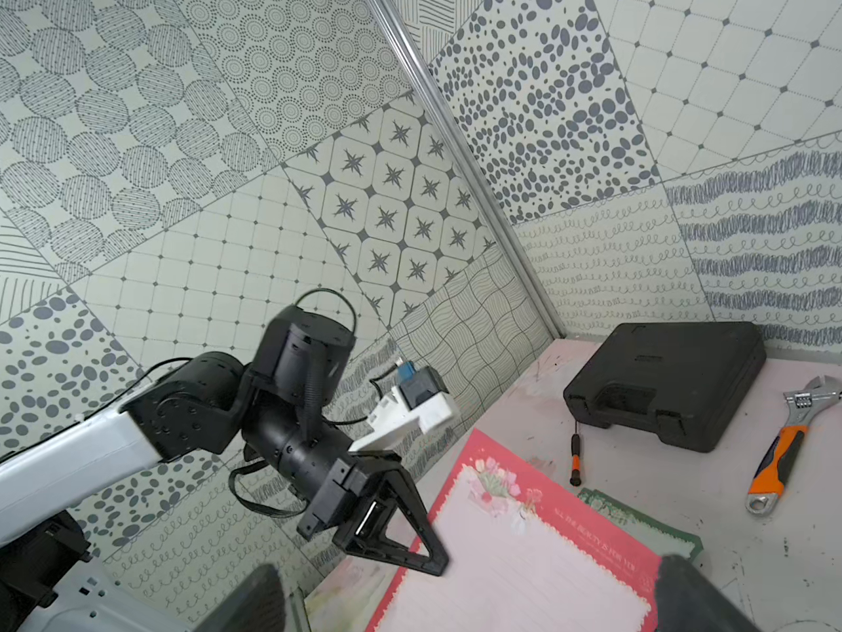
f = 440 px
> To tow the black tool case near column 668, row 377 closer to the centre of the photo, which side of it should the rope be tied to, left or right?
left
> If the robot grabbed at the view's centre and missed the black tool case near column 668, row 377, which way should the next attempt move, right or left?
right
